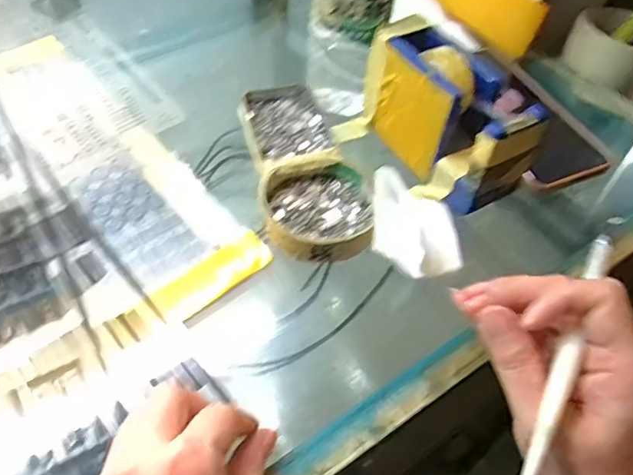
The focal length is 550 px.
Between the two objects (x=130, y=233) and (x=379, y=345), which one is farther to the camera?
(x=379, y=345)

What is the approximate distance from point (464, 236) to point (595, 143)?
0.28 metres

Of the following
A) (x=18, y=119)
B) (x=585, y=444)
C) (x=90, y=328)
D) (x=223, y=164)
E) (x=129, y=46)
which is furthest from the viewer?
(x=129, y=46)

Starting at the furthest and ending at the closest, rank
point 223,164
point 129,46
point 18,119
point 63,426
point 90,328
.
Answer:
point 129,46
point 223,164
point 18,119
point 90,328
point 63,426

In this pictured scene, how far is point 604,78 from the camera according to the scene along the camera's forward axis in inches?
20.95

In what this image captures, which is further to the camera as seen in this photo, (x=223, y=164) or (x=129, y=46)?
(x=129, y=46)

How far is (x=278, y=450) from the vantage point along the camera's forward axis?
66.2 centimetres

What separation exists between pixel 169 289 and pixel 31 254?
0.10 meters

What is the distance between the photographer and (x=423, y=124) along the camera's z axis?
398mm

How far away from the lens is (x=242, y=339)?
68.3cm

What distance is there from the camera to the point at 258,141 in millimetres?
434

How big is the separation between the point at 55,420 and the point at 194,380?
75 millimetres

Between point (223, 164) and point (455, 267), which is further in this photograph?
point (223, 164)

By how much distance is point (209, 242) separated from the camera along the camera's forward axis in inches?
14.76

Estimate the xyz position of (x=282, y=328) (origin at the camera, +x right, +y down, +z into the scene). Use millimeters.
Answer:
(-42, 114, 691)

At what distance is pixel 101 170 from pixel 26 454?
209 millimetres

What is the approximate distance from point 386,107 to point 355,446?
25.0cm

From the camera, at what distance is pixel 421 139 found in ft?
1.33

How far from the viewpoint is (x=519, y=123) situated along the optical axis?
13.72 inches

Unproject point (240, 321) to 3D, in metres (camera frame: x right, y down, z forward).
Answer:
(-0.094, 0.104, 0.683)

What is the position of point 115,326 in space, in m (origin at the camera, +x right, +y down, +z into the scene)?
(-0.121, 0.053, 0.330)

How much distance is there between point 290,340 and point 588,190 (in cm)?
37.6

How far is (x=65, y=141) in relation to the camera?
42.8cm
